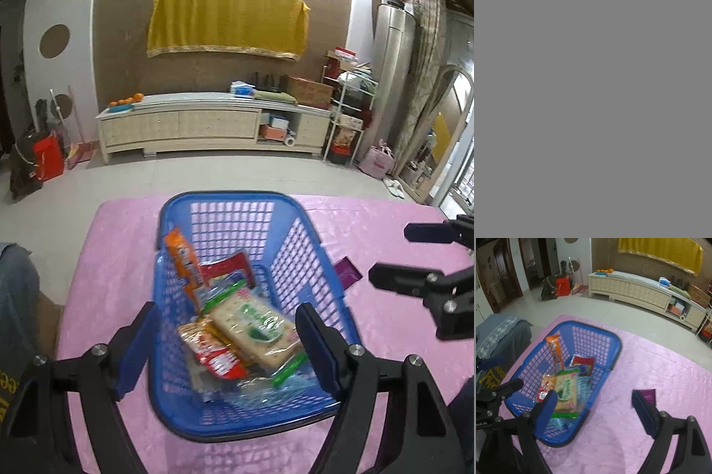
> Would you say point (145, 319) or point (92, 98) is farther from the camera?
Point (92, 98)
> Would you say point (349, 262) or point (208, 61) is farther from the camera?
Point (208, 61)
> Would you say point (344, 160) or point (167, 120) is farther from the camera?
Point (344, 160)
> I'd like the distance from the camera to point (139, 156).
4.9 feet
